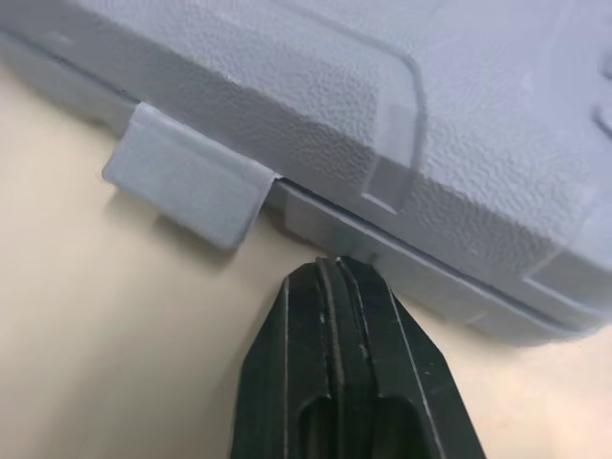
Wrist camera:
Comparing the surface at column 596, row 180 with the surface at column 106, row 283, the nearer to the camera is the surface at column 596, row 180.
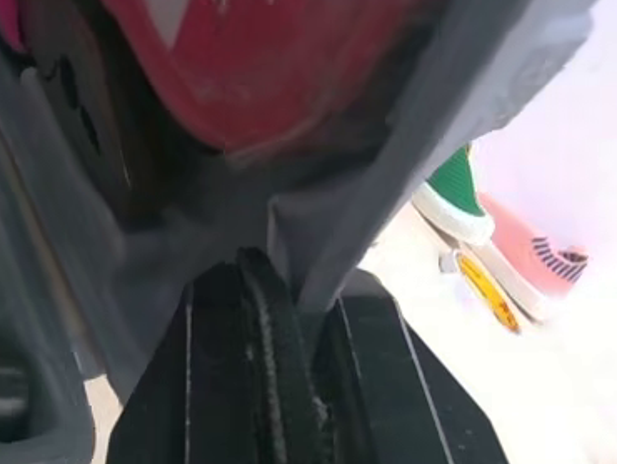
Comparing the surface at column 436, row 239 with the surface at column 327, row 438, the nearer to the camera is the surface at column 327, row 438.
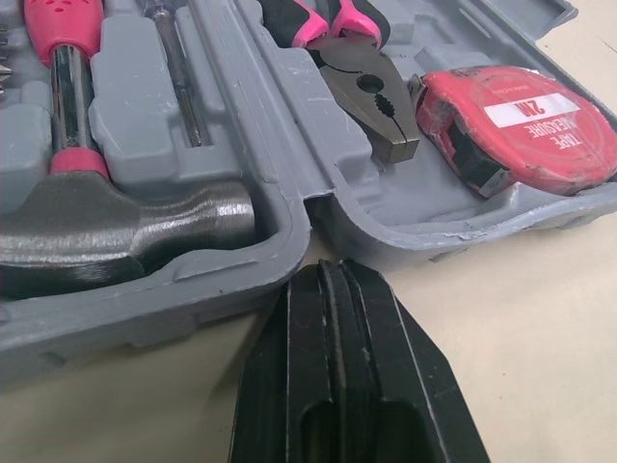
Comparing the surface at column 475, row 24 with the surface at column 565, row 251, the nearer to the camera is the surface at column 565, row 251.
